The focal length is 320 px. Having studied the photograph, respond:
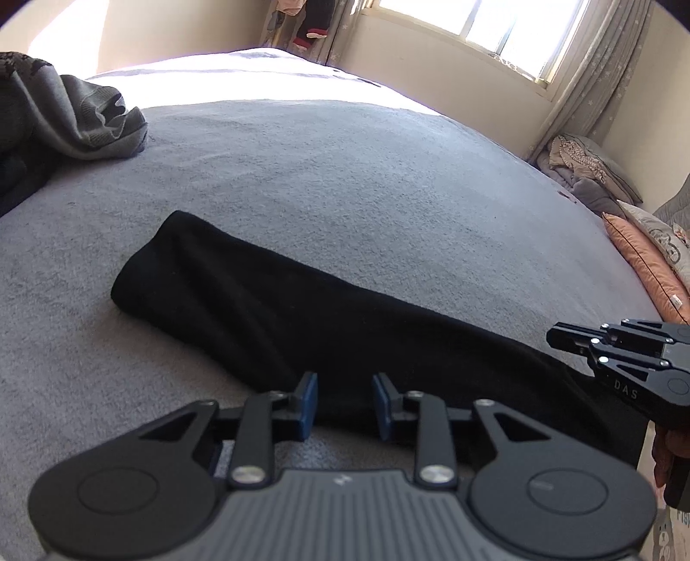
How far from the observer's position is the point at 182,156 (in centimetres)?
28.2

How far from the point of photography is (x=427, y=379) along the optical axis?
0.578ft

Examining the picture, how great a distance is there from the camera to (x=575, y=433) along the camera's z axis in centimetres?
17.9

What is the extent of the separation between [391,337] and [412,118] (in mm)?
837

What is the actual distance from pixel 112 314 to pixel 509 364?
0.250 m

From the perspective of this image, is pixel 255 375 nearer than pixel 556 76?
Yes

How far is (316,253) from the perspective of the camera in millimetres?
237

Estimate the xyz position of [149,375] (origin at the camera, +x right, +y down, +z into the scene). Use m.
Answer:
(-0.095, 0.035, 0.136)

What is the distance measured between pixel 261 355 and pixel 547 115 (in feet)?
8.031

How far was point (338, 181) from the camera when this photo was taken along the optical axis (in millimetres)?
333

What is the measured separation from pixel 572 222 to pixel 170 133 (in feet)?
3.063

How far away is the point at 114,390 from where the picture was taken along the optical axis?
0.124 meters

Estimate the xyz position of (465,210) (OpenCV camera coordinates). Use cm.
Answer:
(16.6, -12.8, 40.4)

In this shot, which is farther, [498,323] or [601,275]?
[601,275]

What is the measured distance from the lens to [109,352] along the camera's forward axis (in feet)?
0.442

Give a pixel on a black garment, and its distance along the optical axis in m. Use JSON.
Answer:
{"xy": [302, 319], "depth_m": 0.182}

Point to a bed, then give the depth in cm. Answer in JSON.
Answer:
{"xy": [388, 181], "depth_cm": 37.5}

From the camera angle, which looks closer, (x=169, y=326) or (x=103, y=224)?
(x=169, y=326)

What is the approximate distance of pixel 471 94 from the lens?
1737 mm
